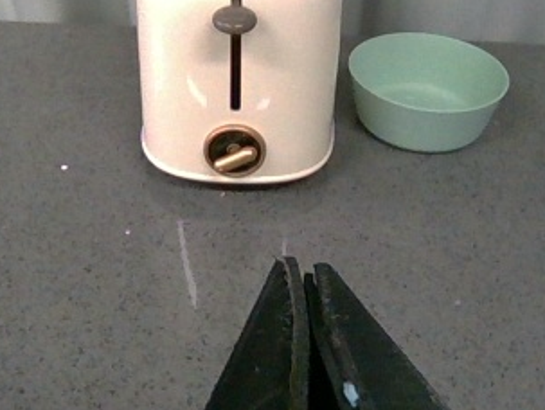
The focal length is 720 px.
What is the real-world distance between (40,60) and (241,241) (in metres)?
0.31

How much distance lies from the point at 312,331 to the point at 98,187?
0.43m

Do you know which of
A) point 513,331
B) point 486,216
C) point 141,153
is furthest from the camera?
point 141,153

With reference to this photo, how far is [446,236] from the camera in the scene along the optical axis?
0.47 meters

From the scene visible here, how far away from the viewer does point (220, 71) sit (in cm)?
42.4

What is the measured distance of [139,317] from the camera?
1.323 feet

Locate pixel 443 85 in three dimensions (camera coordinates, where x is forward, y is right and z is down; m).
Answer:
(0.603, 0.142, -0.101)

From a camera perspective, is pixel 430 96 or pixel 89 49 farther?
pixel 89 49

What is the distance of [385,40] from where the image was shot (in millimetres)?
590

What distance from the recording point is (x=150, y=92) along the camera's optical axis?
0.46m

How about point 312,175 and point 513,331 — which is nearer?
point 513,331

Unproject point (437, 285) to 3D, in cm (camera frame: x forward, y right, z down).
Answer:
(43.4, 9.7, 4.6)

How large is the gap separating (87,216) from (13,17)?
0.33m

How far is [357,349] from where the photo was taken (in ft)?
0.27

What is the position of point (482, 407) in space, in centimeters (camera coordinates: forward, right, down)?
(37.0, 10.3, 9.9)

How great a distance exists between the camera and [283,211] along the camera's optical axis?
0.48m

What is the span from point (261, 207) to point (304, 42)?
0.12 metres

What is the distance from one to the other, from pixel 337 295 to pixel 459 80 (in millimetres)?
533

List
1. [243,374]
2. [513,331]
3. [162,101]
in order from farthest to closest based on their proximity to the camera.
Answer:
[162,101]
[513,331]
[243,374]

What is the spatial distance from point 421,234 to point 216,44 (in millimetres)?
179

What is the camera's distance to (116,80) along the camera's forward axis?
0.62 meters

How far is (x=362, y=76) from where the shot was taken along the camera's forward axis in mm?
577

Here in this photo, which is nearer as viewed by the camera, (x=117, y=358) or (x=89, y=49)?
(x=117, y=358)
